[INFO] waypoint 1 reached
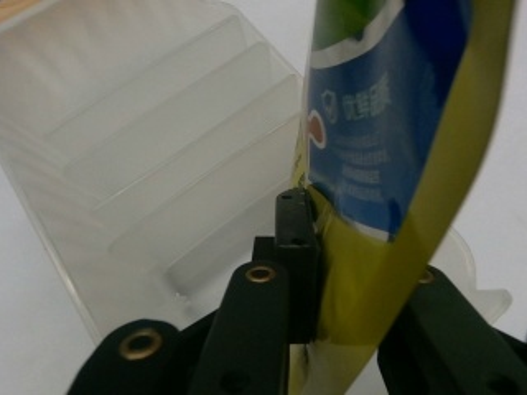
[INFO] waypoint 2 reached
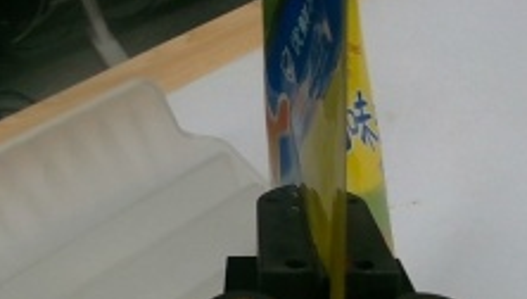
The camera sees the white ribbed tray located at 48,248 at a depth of 0.25 meters.
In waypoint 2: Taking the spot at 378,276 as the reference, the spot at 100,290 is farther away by 0.18 meters.
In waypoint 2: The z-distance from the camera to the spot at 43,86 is 1.59 meters.
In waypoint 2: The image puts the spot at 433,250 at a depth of 0.26 meters.
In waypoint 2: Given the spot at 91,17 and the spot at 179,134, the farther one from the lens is the spot at 91,17.
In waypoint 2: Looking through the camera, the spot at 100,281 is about 0.25 meters away.
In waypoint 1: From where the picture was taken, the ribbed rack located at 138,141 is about 0.24 meters away.
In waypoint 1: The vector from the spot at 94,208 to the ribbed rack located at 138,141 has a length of 0.06 meters.
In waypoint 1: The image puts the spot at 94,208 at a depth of 0.20 meters.
